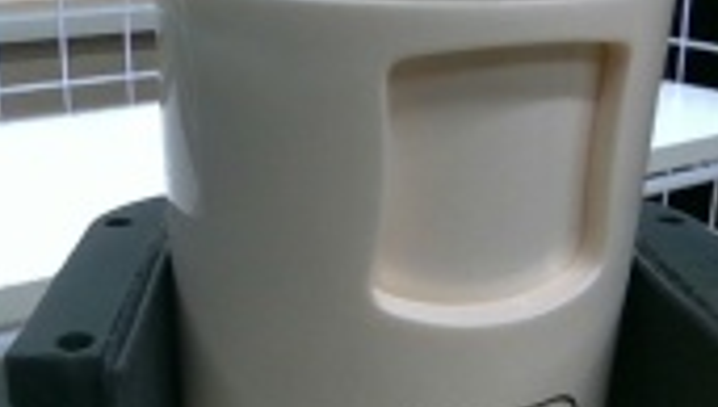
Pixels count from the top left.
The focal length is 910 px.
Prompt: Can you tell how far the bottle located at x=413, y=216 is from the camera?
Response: about 6.9 centimetres

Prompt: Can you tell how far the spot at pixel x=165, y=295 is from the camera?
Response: about 8.5 centimetres

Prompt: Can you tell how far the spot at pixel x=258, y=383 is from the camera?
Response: about 7.5 centimetres

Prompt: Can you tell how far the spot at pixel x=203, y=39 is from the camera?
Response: about 6.9 centimetres

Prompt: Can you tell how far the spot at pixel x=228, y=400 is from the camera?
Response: about 7.8 centimetres

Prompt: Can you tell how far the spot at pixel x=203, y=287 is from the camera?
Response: about 7.7 centimetres

